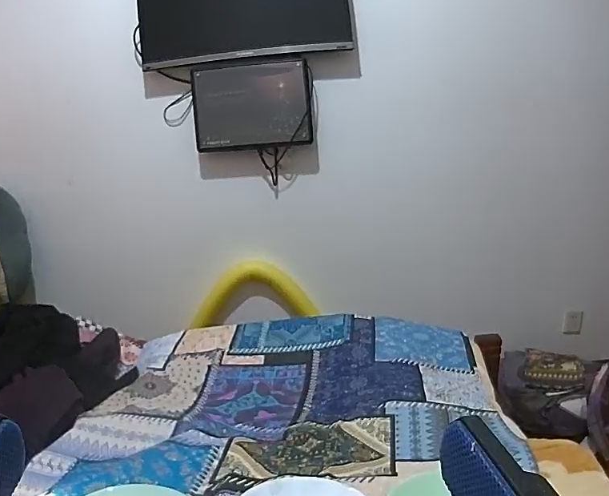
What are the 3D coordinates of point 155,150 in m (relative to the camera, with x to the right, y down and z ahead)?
(-0.511, -0.347, 1.650)

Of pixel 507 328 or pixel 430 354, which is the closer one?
pixel 430 354

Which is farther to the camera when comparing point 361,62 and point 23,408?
point 361,62

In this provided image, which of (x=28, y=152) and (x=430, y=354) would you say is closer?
(x=430, y=354)

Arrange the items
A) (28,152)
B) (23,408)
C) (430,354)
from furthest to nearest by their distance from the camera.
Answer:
1. (28,152)
2. (430,354)
3. (23,408)

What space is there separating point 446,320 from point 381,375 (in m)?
1.01

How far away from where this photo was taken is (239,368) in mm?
927

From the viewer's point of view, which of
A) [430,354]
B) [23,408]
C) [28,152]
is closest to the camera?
[23,408]

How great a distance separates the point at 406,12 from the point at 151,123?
0.96 meters

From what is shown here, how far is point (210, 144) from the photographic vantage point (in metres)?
1.57

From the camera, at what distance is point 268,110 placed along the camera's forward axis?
1.54 meters

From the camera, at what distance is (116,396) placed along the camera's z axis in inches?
33.97

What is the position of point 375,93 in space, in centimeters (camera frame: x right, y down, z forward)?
(24.6, -51.4, 158.9)

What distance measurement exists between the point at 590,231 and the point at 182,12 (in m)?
1.65

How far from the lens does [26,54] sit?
158.9 cm

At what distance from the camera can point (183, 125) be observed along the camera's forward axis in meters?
1.63

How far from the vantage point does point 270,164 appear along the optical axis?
1646 millimetres

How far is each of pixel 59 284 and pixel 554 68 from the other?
6.658 ft

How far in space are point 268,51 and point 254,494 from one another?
1.37 m

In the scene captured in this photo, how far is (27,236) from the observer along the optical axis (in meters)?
1.72

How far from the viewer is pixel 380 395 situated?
2.429 feet

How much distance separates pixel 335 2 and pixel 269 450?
4.499ft

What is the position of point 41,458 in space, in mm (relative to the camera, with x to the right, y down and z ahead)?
(-409, 332, 650)
